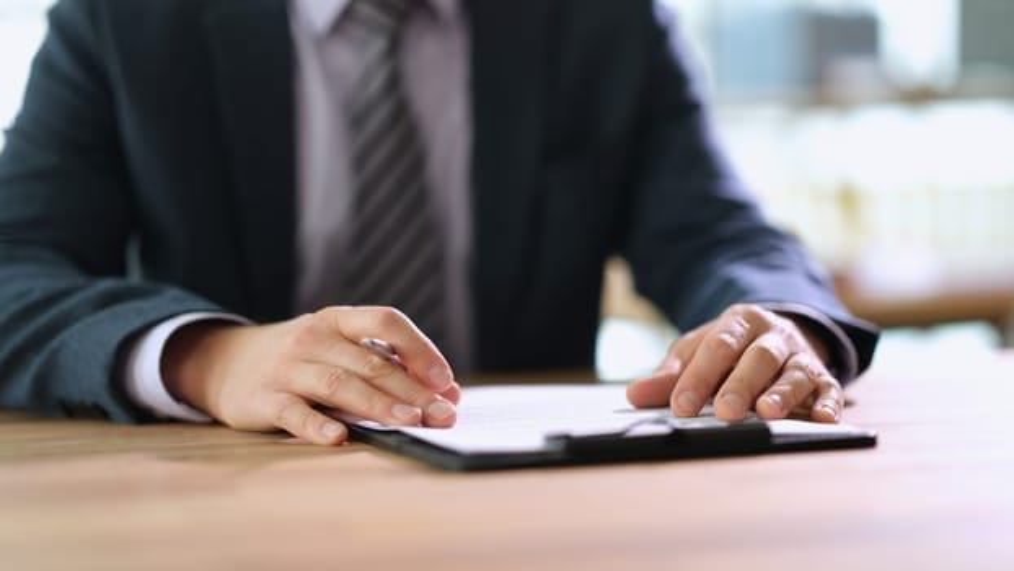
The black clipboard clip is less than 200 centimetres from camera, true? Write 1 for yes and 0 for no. 1
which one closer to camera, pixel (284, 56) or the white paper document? the white paper document
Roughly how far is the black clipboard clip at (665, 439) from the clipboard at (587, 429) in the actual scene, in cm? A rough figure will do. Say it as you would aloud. four centimetres
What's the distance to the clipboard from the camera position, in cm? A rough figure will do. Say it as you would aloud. one hundred nine centimetres
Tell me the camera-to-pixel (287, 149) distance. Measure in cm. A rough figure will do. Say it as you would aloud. one hundred fifty-seven centimetres
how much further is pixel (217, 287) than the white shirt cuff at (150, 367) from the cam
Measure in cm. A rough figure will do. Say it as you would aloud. thirty-four centimetres
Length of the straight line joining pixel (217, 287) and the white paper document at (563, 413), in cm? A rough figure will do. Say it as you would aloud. forty-six centimetres
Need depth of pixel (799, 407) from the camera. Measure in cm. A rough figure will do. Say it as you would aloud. one hundred twenty-three centimetres
